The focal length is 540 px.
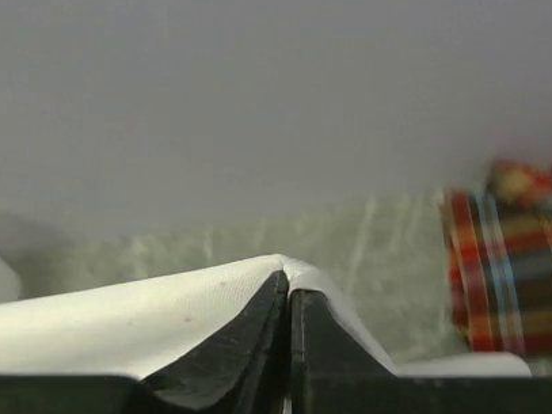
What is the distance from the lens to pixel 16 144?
2.274 ft

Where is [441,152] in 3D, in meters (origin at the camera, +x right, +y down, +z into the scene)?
(0.202, -0.066, 0.639)

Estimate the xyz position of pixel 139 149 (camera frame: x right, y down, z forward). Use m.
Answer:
(-0.171, -0.071, 0.682)

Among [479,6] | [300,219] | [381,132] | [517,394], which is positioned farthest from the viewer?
[300,219]

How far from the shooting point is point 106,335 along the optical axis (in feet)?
0.659

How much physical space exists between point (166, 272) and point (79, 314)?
55.9 cm

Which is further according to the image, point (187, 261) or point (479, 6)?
point (187, 261)

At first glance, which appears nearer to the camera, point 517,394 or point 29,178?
point 517,394

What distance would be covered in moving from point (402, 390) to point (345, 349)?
58mm

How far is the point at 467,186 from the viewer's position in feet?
2.222

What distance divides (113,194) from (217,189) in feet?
0.495

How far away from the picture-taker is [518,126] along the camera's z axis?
59.5cm

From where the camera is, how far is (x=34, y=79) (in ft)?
1.995

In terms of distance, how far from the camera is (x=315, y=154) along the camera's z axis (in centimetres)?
66.0

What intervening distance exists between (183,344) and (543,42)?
19.18 inches

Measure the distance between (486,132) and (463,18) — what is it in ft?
0.512

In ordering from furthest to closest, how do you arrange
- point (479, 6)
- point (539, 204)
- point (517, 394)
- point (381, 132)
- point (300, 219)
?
point (300, 219) → point (381, 132) → point (539, 204) → point (479, 6) → point (517, 394)

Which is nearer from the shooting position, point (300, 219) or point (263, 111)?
point (263, 111)

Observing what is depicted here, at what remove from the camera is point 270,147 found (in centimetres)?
65.7

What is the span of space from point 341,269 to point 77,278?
0.404 meters

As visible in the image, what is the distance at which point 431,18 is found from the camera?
504 mm

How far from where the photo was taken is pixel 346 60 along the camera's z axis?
550mm

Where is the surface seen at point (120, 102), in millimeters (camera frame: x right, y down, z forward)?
(-178, -119, 623)
